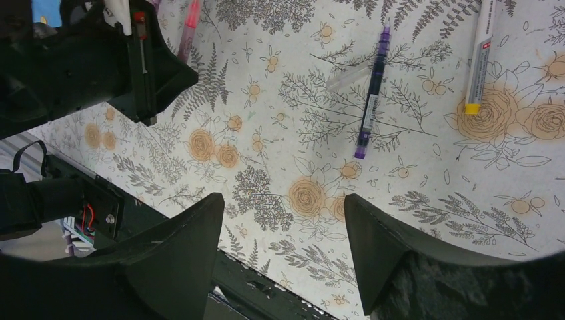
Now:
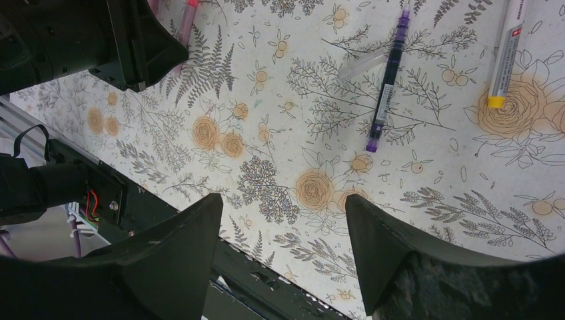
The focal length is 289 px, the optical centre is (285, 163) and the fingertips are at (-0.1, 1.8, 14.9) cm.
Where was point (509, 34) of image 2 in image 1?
[480, 47]
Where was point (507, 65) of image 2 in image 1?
[480, 74]
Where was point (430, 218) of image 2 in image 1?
[418, 220]
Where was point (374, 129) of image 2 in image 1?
[362, 137]
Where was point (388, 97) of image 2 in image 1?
[374, 106]
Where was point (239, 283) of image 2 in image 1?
[236, 293]
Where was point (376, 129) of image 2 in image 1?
[363, 136]
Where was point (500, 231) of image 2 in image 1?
[484, 230]
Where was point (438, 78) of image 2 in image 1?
[419, 88]
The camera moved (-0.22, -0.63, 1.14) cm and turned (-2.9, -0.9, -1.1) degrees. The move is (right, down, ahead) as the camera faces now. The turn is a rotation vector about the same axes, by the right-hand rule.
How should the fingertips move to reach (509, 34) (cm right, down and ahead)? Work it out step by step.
In image 1: (480, 47)
Lens distortion: small
Corrected for the turn = (480, 47) rotated by (2.9, 0.9, 1.1) degrees = (493, 32)
Disparity in x = 493 - 509 = -16 px
Pixels from centre = 493 - 285 = 208 px
Depth = (focal length × move right - pixels from centre × move ahead) / disparity = (289 × (-0.22) - 208 × 1.14) / (-16) = (-63.58 - 237.12) / (-16) = -300.7 / (-16) = 18.8 cm
Right of the camera ≈ 14.8 cm
Down from the camera ≈ -8.5 cm
Offset = (right, down, depth) - fingertips = (14.8, -8.5, 18.8) - (-0.1, 1.8, 14.9) = (14.9, -10.3, 3.9) cm
Between the fingers? no
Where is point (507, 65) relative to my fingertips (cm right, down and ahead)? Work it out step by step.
In image 1: (480, 74)
Lens distortion: small
Corrected for the turn = (480, 74) rotated by (2.9, 0.9, 1.1) degrees = (492, 61)
Disparity in x = 492 - 507 = -15 px
Pixels from centre = 492 - 285 = 207 px
Depth = (focal length × move right - pixels from centre × move ahead) / disparity = (289 × (-0.22) - 207 × 1.14) / (-15) = (-63.58 - 235.98) / (-15) = -299.56 / (-15) = 20.0 cm
Right of the camera ≈ 15.6 cm
Down from the camera ≈ -6.9 cm
Offset = (right, down, depth) - fingertips = (15.6, -6.9, 20.0) - (-0.1, 1.8, 14.9) = (15.7, -8.7, 5.1) cm
Between the fingers? no
